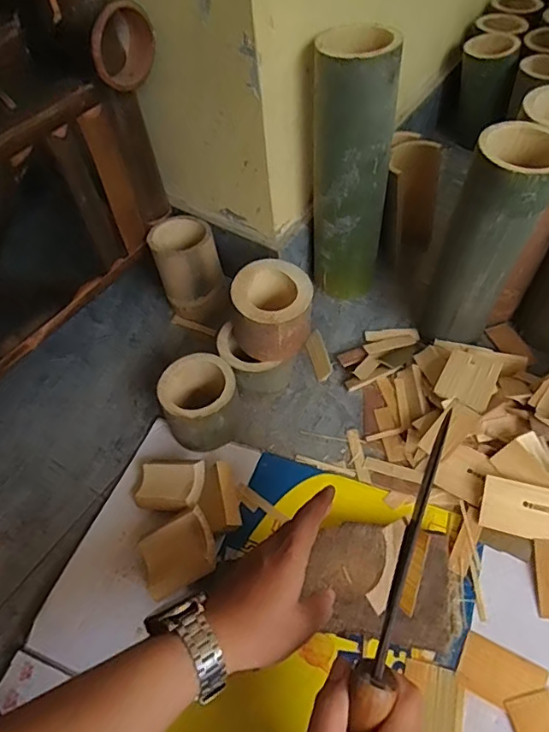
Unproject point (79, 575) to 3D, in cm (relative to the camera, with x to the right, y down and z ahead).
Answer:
(-20.5, 22.0, 54.3)

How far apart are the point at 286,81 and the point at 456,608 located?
0.576m

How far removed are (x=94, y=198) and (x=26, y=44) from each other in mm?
168

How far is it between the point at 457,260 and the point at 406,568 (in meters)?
0.361

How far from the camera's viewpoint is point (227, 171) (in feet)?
2.184

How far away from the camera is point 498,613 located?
49.6cm

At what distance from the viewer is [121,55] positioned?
1.845 ft

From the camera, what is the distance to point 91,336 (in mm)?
760

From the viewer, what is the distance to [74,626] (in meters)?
0.513

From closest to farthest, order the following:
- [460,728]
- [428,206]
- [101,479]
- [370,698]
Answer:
1. [370,698]
2. [460,728]
3. [101,479]
4. [428,206]

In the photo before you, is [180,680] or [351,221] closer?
[180,680]

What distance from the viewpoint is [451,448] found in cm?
56.9

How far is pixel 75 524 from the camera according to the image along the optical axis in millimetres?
586

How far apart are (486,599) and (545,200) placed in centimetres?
38.8

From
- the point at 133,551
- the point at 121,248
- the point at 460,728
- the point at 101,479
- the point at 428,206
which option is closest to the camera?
the point at 460,728

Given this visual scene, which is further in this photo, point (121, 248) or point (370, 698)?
point (121, 248)

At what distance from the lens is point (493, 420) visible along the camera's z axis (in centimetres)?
58.1

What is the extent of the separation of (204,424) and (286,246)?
0.930 ft

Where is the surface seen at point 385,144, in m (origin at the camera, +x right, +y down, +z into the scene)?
(0.127, -0.254, 0.593)

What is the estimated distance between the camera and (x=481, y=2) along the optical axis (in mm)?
971

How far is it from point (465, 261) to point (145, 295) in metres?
0.466

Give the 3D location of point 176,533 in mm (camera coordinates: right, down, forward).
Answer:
(-99, 169, 525)

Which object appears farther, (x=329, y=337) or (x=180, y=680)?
(x=329, y=337)
